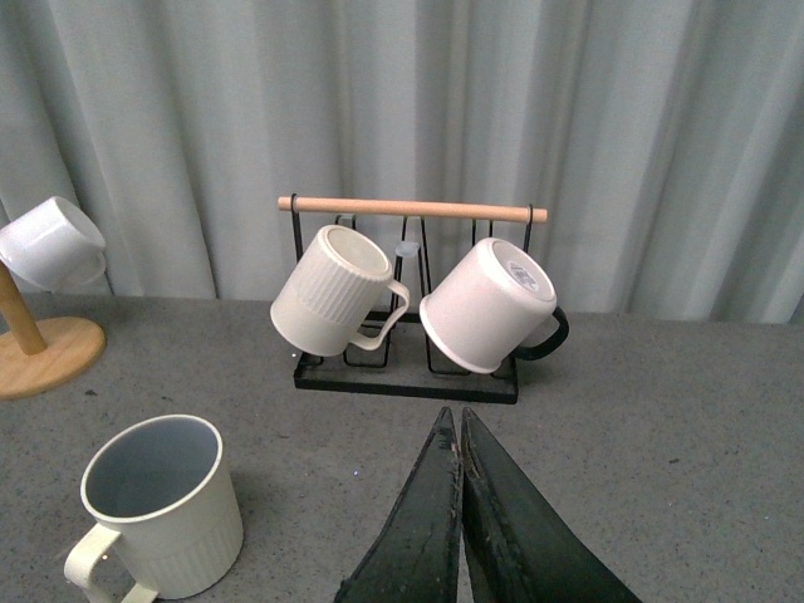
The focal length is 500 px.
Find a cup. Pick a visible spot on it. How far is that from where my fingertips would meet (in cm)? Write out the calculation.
Where the fingertips would meet: at (441, 419), depth ≈ 10.0 cm
Cup: at (342, 275), depth ≈ 41.5 cm
Ahead = object depth − fingertip depth = 41.5 − 10.0 = 31.5 cm
Right of the fingertips ≈ -5.8 cm
Down from the fingertips ≈ -4.9 cm
Straight-line distance = √(ahead² + right² + down²) = √(31.5² + (-5.8)² + (-4.9)²) = 32.4 cm
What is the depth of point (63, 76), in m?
0.53
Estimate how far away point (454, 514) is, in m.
0.07
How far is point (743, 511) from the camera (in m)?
0.39
